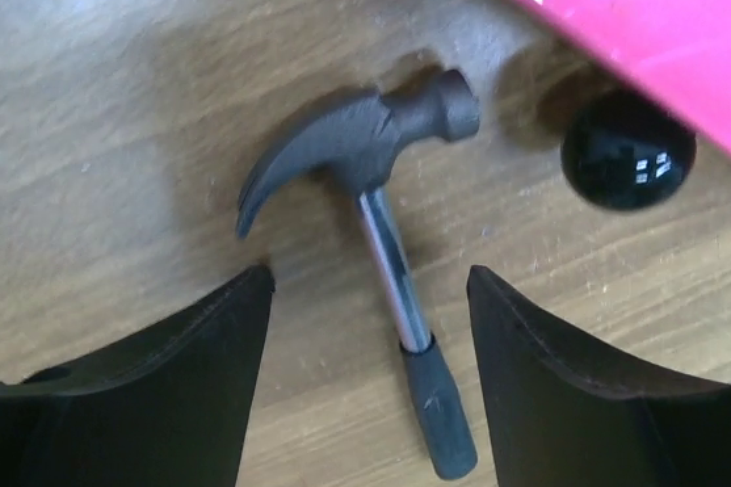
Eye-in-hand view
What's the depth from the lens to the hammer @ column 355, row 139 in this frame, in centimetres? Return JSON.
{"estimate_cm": 12.0}

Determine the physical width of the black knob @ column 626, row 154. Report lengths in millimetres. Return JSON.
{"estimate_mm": 29}

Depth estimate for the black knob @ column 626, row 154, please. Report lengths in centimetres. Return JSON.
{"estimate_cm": 12.0}

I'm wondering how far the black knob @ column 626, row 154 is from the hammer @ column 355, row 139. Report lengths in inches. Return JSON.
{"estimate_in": 2.5}

